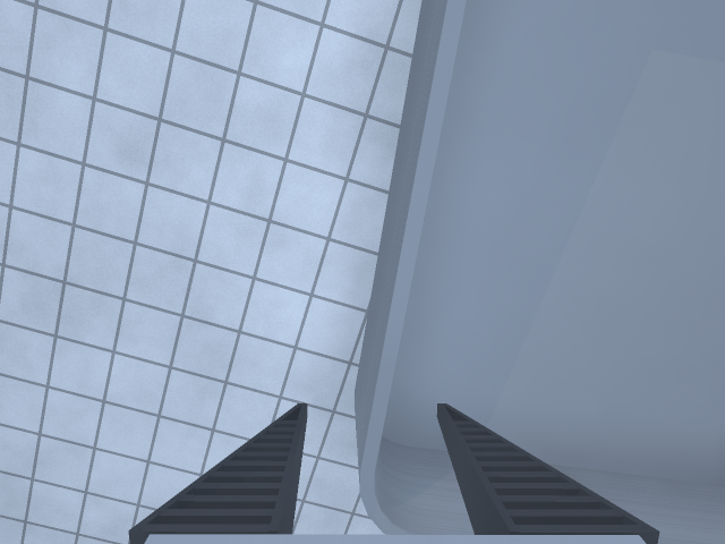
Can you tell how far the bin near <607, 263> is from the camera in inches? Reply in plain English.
Roughly 8.3 inches.
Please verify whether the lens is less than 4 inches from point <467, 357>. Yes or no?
no
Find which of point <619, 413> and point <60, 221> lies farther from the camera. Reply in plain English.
It would be point <619, 413>.
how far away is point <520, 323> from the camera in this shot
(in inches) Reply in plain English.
It's 8.5 inches away.
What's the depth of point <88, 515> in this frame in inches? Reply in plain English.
I'd say 9.1 inches.
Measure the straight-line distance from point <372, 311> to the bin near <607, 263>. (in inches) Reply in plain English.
Looks like 4.7 inches.
